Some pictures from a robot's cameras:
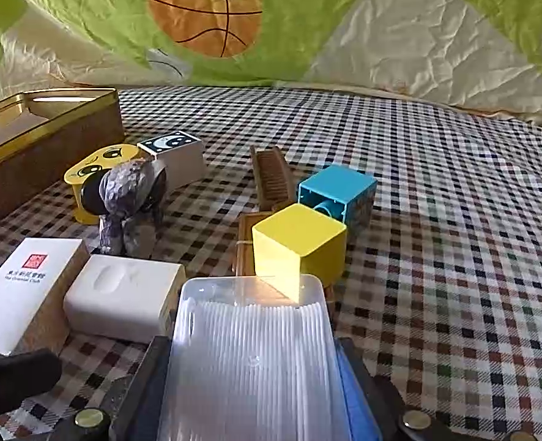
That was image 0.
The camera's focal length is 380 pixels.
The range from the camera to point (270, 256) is 156 millimetres.
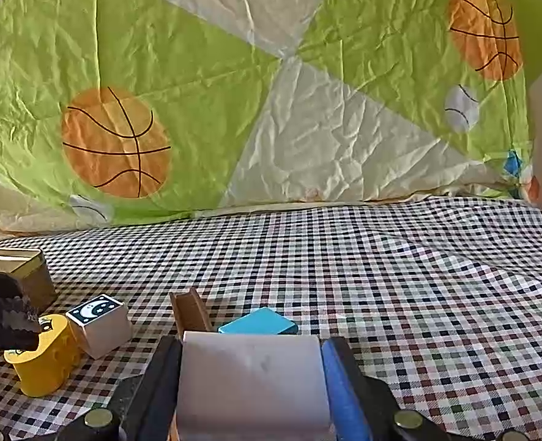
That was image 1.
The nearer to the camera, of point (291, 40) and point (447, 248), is point (447, 248).
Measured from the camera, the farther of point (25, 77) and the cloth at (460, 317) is point (25, 77).
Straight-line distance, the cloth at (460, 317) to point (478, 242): 159 millimetres.
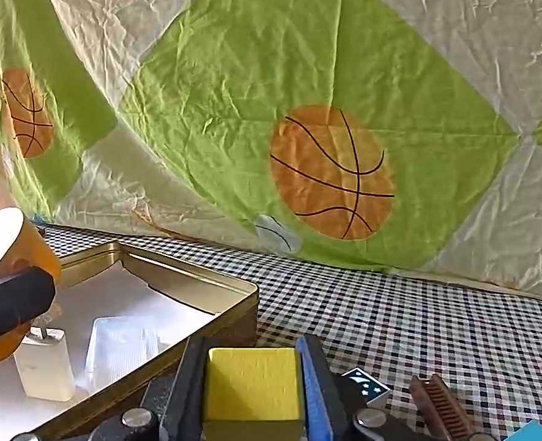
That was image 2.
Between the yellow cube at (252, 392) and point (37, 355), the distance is 176 millimetres.
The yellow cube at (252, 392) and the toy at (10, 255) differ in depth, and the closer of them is the yellow cube.
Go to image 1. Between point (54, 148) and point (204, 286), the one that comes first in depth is point (204, 286).
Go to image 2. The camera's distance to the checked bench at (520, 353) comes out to 300 millimetres.
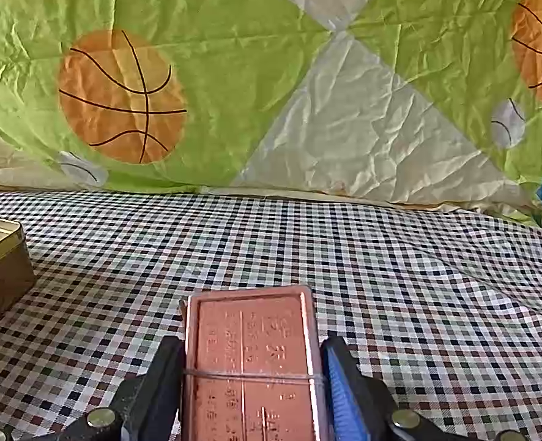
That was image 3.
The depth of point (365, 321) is 261 millimetres.
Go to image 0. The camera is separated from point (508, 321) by 159 millimetres.
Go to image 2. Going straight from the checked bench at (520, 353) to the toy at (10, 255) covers 413 millimetres.
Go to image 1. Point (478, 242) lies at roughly 377 millimetres from the camera.
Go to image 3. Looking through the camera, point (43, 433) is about 147 millimetres away.
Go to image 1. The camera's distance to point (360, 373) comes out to 95 millimetres.
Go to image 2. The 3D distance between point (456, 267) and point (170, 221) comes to 400 millimetres.
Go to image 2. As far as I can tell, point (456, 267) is 432 millimetres from the camera.
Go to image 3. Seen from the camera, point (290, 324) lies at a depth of 114 millimetres.
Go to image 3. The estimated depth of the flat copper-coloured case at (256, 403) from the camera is 96 millimetres.
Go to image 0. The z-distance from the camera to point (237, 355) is 108 millimetres.
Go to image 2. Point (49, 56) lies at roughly 500 millimetres from the camera.
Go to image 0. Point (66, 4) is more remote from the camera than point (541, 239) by 216 millimetres.
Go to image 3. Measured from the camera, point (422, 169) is 436 millimetres away.
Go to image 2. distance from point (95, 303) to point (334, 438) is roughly 323 millimetres
